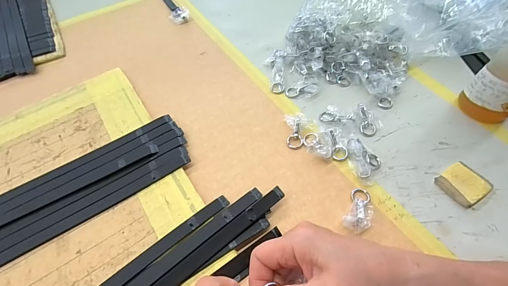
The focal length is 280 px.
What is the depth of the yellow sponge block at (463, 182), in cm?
34.5
